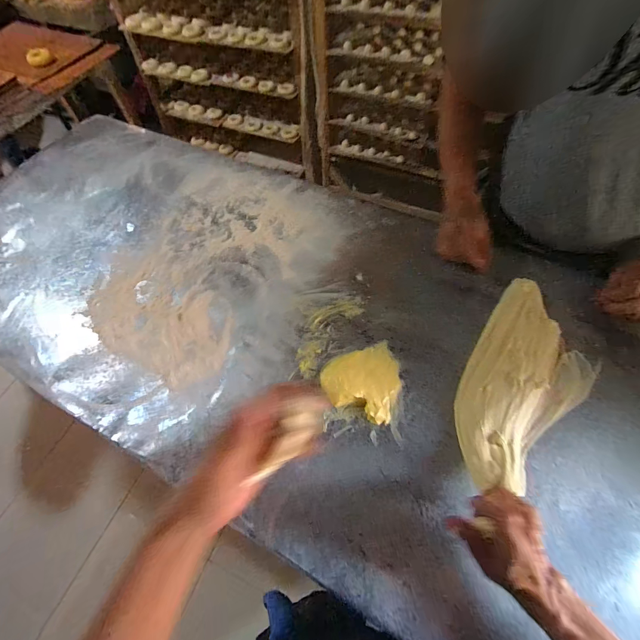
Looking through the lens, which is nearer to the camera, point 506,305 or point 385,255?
point 506,305

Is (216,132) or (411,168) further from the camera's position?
(216,132)

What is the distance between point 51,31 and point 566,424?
273.1 centimetres

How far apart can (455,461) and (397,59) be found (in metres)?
1.41

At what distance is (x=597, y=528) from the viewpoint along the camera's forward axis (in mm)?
418

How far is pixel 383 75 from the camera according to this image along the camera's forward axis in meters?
1.34

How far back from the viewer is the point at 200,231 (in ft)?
2.34

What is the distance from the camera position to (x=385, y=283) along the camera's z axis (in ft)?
2.01

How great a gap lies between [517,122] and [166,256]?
71.6cm

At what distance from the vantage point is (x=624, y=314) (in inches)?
21.65

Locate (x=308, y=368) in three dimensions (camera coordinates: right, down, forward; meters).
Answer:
(-0.019, 0.078, 0.536)

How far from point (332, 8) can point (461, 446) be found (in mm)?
1470

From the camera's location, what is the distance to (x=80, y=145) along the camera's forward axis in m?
0.86

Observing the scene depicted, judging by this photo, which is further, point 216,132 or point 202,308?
point 216,132

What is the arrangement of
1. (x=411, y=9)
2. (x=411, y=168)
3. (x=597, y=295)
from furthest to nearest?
(x=411, y=168)
(x=411, y=9)
(x=597, y=295)

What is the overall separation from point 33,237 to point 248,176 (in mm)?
487

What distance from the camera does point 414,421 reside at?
48.9 centimetres

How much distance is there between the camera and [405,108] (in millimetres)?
1395

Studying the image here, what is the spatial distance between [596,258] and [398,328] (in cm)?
35.1

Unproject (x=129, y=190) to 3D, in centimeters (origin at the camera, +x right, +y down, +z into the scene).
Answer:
(-44.4, -30.2, 77.9)

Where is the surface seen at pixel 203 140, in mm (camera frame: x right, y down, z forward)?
(-708, -1093, 2024)

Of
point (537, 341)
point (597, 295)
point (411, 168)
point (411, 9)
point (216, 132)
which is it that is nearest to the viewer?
point (537, 341)

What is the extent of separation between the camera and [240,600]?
0.56 metres
